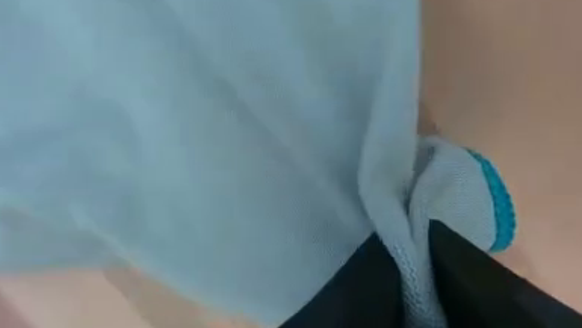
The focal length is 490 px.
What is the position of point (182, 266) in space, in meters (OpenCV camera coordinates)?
(-0.035, 0.034, 0.169)

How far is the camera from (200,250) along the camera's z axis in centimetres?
16.6

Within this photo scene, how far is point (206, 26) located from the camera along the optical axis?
0.468ft

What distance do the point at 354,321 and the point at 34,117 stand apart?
0.140 metres

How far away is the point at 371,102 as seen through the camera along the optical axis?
5.29 inches

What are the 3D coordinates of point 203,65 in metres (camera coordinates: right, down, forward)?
(-0.025, -0.029, 0.147)

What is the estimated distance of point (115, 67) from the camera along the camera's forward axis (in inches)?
6.06

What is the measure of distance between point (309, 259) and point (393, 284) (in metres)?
0.086

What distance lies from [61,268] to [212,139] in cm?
8.1

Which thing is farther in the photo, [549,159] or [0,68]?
[0,68]

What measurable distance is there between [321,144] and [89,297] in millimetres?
109

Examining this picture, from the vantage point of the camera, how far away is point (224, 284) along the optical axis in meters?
0.167

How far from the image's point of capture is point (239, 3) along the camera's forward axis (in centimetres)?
13.8

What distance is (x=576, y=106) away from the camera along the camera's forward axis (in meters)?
0.126

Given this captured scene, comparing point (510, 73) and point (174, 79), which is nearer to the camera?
point (510, 73)

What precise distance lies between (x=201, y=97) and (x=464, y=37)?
0.257ft

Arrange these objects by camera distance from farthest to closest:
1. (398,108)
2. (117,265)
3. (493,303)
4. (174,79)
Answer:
1. (117,265)
2. (174,79)
3. (398,108)
4. (493,303)

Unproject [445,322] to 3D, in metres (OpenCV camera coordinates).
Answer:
(0.026, 0.027, 0.081)

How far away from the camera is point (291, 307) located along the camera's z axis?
6.41 inches

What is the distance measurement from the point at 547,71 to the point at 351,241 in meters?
0.076

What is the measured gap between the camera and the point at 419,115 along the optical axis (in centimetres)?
13.8

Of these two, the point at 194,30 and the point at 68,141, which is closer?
the point at 194,30

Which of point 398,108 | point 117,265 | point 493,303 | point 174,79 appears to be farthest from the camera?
point 117,265
